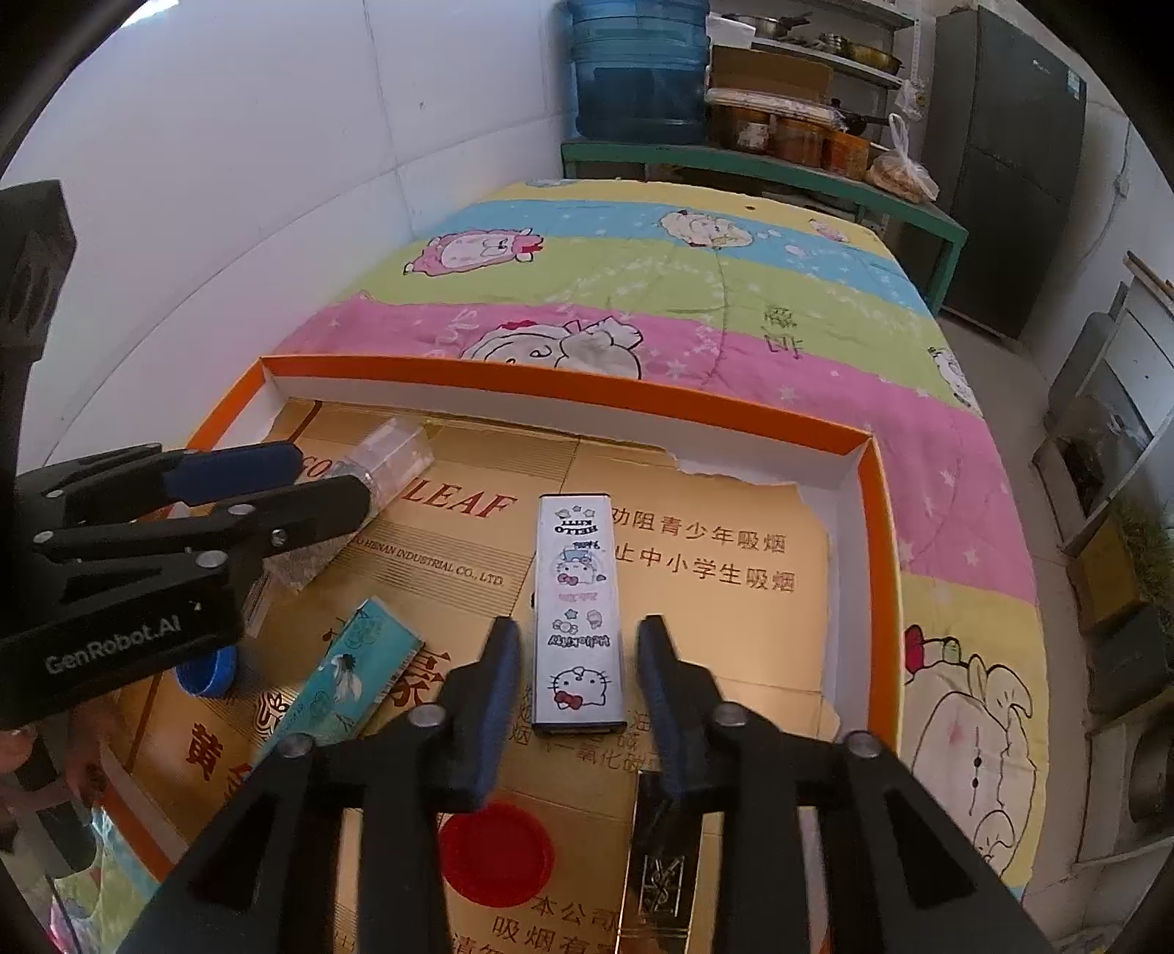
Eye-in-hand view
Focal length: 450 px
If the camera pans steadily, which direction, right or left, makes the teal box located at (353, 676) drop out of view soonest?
Right.
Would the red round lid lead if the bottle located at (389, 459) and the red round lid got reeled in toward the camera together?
Yes.
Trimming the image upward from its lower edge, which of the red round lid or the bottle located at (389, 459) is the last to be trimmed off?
The bottle.
